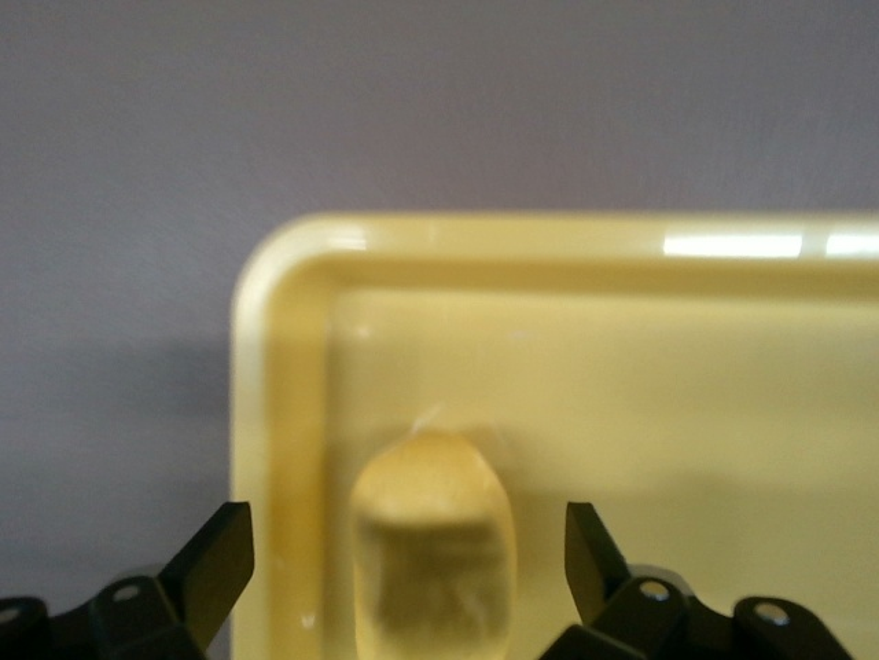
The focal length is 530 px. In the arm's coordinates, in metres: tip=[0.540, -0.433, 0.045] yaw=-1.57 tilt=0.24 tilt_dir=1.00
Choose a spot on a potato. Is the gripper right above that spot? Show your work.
Potato: at (431, 543)
Going straight down, the gripper lands at: (424, 519)
Offset right in the image ≈ 0.001 m
Offset up in the image ≈ -0.010 m
Image right, in the arm's axes = (cos(yaw), sin(yaw)) = (cos(-1.57), sin(-1.57)) = (0.001, -1.000)
Image up, in the arm's axes = (-sin(yaw), cos(yaw)) = (1.000, 0.001)
Move = offset right * image right + offset up * image up = 0.001 * (0.001, -1.000) + (-0.010) * (1.000, 0.001) = (-0.010, -0.001) m
Target = tip + move = (0.540, -0.433) + (-0.010, -0.001) = (0.530, -0.434) m
Length of the move = sqrt((-0.010)^2 + (-0.001)^2) = 0.010 m
Lined up (within 0.02 m)? 0.010 < 0.02, so yes
